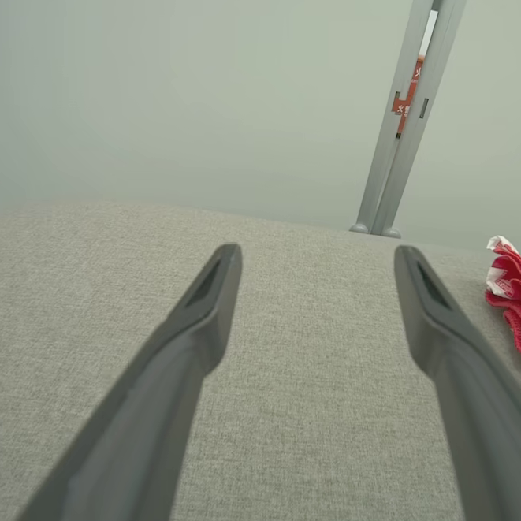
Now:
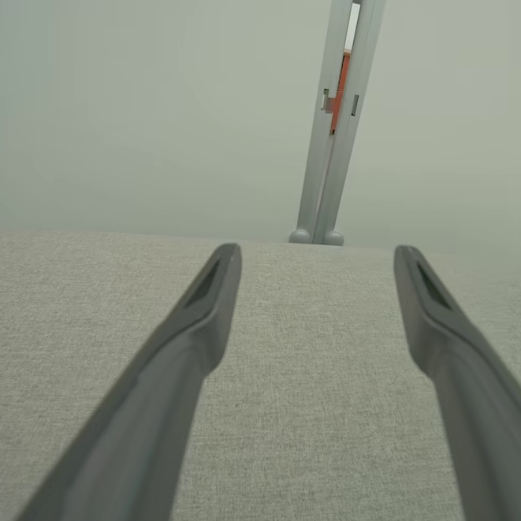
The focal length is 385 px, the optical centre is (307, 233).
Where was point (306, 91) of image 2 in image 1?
[375, 93]
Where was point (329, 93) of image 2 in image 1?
[400, 96]
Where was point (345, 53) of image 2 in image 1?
[419, 59]
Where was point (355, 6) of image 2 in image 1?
[432, 13]
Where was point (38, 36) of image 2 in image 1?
[142, 33]
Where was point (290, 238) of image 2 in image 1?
[350, 230]
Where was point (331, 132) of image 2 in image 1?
[398, 133]
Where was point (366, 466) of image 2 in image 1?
[435, 419]
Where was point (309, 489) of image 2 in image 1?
[388, 430]
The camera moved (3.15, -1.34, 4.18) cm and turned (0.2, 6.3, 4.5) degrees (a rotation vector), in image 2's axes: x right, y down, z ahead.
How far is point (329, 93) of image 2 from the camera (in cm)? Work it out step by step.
Match in image 1: (400, 96)
Lens distortion: small
Without the rotation = (400, 96) rotated by (-0.2, -6.3, -4.5) degrees = (345, 95)
Disparity in x = 345 - 329 = 16 px
Pixels from centre = 345 - 307 = 38 px
Depth = (focal length * move right - pixels from centre * move ahead) / disparity = (385 * 3.15 - 38 * 4.18) / 16 = (1212.75 - 158.84) / 16 = 1053.91 / 16 = 65.9 cm
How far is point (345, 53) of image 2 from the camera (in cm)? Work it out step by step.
Match in image 1: (419, 59)
Lens distortion: small
Without the rotation = (419, 59) rotated by (-0.2, -6.3, -4.5) degrees = (361, 58)
Disparity in x = 361 - 345 = 16 px
Pixels from centre = 361 - 307 = 54 px
Depth = (focal length * move right - pixels from centre * move ahead) / disparity = (385 * 3.15 - 54 * 4.18) / 16 = (1212.75 - 225.72) / 16 = 987.03 / 16 = 61.7 cm
